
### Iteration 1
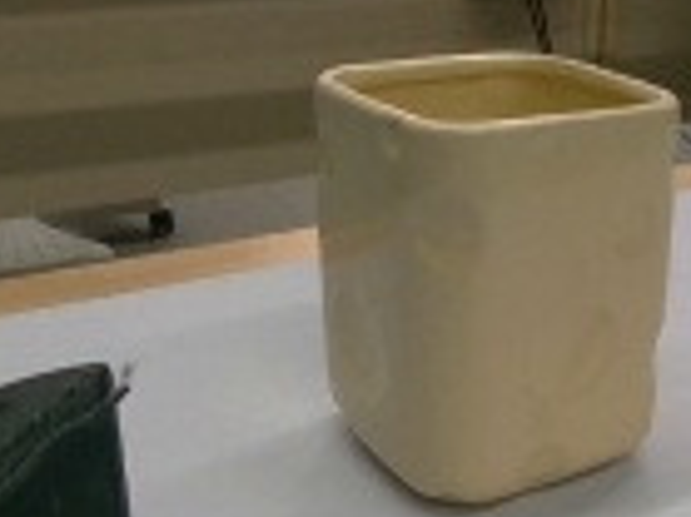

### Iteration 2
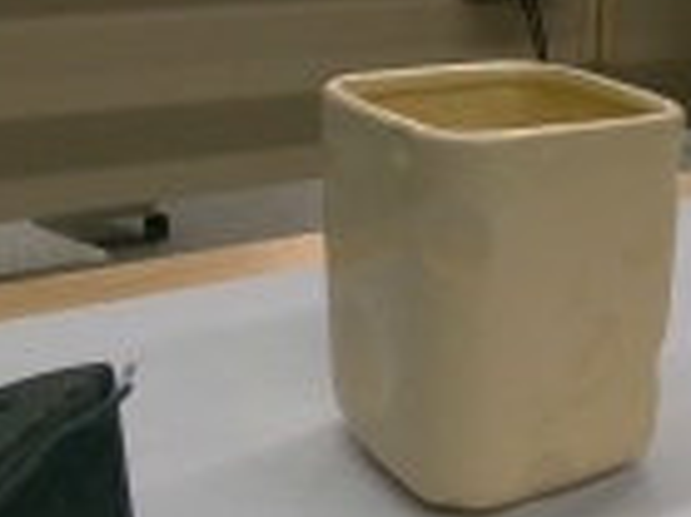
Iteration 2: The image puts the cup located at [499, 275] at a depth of 263mm.
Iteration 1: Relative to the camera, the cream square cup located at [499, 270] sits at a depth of 262mm.

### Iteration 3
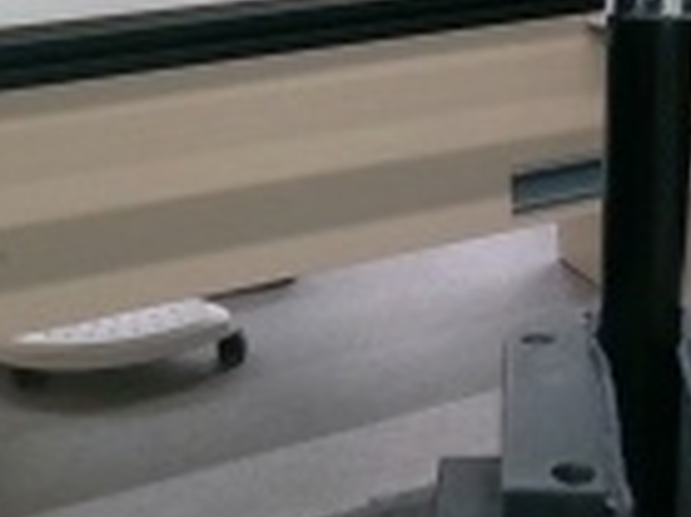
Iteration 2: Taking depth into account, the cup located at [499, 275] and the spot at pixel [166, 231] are 2034mm apart.
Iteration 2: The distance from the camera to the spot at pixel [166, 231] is 2259mm.
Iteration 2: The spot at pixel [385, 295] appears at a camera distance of 285mm.
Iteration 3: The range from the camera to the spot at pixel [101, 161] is 1304mm.
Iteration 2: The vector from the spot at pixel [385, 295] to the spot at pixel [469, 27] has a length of 1424mm.
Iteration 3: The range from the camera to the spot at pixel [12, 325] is 1348mm.
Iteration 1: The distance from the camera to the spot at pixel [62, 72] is 1455mm.
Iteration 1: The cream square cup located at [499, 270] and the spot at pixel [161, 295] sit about 221mm from each other.
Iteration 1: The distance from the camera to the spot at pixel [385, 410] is 297mm.
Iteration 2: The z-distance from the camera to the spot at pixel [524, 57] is 1709mm.
